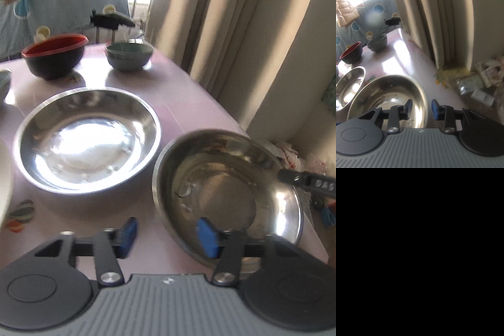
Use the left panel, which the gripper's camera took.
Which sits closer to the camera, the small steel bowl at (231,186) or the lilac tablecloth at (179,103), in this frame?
the small steel bowl

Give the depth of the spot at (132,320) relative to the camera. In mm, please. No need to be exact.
40 millimetres

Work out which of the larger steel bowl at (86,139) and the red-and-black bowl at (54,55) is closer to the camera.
the larger steel bowl

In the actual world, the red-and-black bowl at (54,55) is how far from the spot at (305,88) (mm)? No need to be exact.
1001 millimetres

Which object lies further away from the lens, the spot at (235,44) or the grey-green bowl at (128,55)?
the spot at (235,44)

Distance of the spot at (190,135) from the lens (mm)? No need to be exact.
229 millimetres

